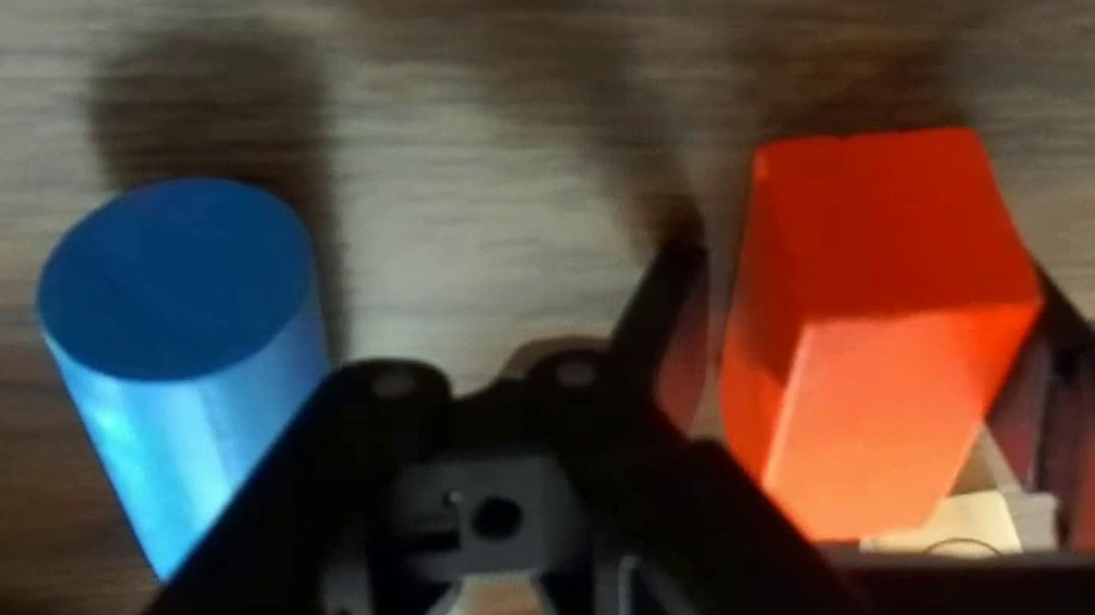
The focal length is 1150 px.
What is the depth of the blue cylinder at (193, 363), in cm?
12.2
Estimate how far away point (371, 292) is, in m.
0.161
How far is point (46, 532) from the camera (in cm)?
19.9
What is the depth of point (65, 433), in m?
0.177
